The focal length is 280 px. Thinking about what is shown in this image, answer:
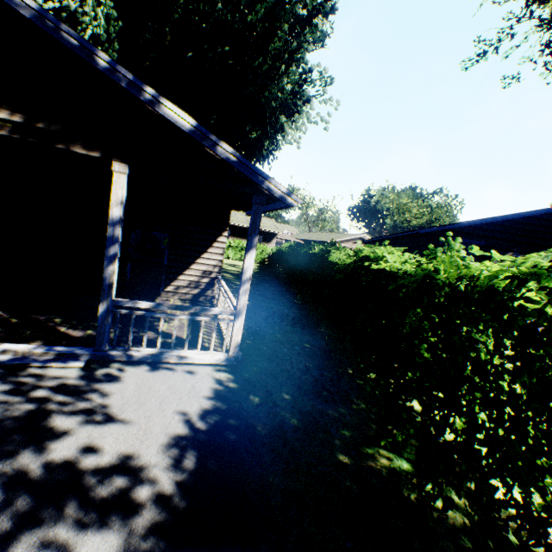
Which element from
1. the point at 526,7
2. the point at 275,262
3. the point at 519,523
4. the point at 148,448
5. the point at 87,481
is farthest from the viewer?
the point at 275,262

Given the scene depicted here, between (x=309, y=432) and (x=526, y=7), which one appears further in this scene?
(x=526, y=7)

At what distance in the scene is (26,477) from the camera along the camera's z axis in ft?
9.07

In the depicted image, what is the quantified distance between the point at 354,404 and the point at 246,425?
7.36ft

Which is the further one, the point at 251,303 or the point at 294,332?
the point at 251,303

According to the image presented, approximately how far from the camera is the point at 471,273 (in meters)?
3.04

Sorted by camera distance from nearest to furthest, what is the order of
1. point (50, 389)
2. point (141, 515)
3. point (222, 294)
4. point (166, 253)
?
point (141, 515) → point (50, 389) → point (222, 294) → point (166, 253)

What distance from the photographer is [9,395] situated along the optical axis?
152 inches

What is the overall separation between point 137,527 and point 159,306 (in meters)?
3.47

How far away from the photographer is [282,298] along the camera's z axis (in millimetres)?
14273

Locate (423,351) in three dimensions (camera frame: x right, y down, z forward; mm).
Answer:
(3472, 1782, 6516)

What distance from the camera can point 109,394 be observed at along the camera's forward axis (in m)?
4.26

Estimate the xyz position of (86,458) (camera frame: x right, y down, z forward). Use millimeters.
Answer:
(-2123, 2046, 3096)

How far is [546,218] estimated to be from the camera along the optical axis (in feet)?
39.8

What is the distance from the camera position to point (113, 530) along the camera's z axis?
244cm

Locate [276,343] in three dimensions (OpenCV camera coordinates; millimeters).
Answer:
(12, 1893, 7715)

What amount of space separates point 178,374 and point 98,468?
2205mm

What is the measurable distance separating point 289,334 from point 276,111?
1364 cm

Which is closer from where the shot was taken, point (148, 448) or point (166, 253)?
point (148, 448)

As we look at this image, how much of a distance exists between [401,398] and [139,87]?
591 centimetres

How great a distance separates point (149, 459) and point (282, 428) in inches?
73.3

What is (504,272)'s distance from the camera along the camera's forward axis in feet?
9.10

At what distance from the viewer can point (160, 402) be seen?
4293 mm
